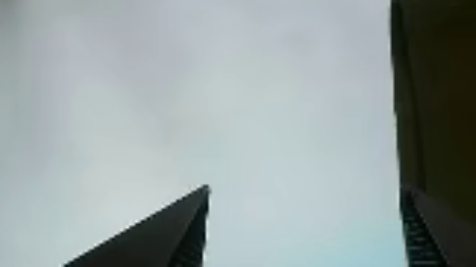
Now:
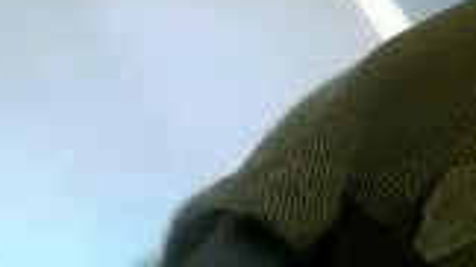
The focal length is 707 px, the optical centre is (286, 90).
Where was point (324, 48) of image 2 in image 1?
out of view
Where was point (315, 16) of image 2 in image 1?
out of view
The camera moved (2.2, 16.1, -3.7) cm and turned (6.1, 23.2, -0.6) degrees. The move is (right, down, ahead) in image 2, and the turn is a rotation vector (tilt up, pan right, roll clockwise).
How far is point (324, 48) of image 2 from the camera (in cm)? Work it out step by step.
Match in image 1: out of view, so can't triangulate
Estimated depth ≈ 61.2 cm
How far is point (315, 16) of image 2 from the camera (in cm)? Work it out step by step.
Match in image 1: out of view, so can't triangulate
Estimated depth ≈ 62.8 cm
